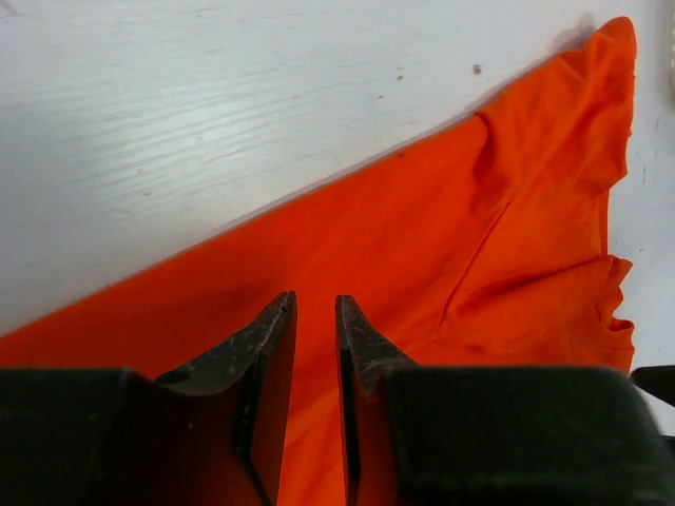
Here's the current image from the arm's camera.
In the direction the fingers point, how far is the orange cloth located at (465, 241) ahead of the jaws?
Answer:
6.8 cm
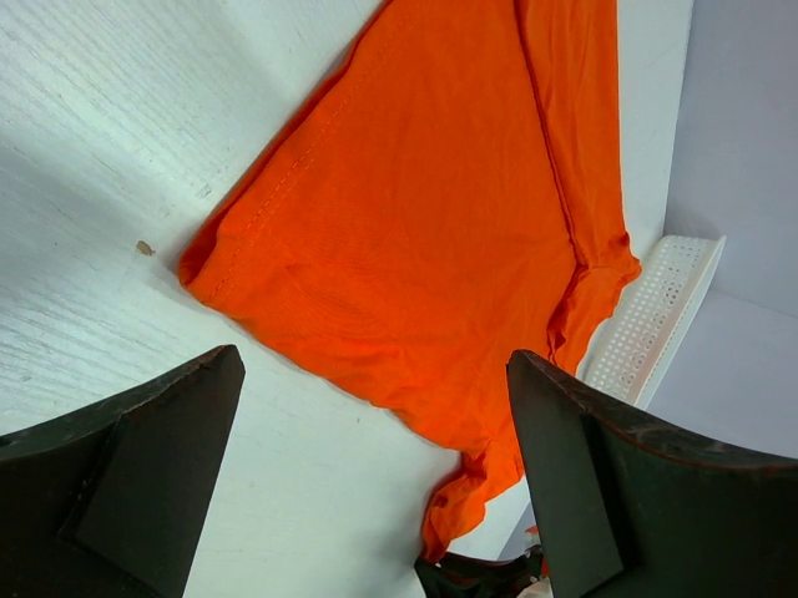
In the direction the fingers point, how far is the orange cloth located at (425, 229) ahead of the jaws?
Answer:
13.1 cm
